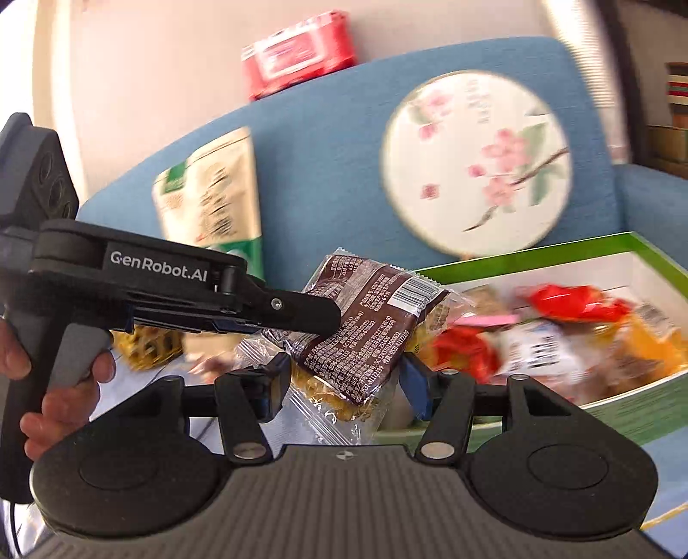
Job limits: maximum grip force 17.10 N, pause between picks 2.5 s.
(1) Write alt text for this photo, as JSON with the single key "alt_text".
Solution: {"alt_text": "A black gripper at a brown and clear snack packet, beside a green-rimmed box of colorful wrapped items, with a round floral panel on a blue backrest behind."}
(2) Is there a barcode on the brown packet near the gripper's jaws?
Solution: Yes, there is.
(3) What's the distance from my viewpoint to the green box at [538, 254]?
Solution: Roughly 27.3 cm.
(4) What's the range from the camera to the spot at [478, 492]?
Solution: Roughly 4.4 cm.
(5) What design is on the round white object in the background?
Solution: It has pink blossoms with green leaves on a dark branch.
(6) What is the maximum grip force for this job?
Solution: The maximum grip force is 17.10 N.
